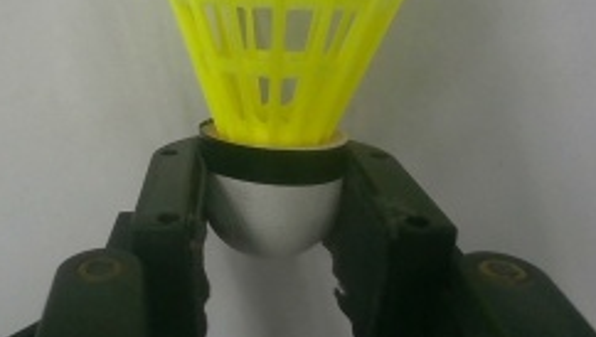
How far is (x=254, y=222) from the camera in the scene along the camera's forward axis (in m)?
0.078

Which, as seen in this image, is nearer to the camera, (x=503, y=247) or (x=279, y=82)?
(x=279, y=82)

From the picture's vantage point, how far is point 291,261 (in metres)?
0.138

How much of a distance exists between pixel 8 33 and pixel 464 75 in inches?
4.56

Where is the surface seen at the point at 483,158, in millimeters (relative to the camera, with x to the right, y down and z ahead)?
(46, -3, 144)

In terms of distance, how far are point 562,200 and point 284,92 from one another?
0.102m

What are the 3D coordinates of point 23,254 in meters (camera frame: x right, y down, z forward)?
(-0.070, 0.022, 0.127)

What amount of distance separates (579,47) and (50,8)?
13.5 cm

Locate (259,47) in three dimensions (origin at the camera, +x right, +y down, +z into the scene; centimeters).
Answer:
(-0.5, -1.6, 6.9)

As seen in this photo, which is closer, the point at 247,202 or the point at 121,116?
the point at 247,202

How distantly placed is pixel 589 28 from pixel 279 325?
4.30 inches

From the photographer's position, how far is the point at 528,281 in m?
0.072

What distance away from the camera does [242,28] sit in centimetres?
6.8

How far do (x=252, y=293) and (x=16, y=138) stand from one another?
0.072 metres

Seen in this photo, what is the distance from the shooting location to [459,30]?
0.142 meters

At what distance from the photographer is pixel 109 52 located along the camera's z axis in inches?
5.08

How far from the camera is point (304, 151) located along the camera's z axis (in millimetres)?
74

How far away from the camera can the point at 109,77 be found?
12.9 centimetres

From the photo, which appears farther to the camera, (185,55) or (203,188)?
(185,55)

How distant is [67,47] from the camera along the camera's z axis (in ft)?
0.418
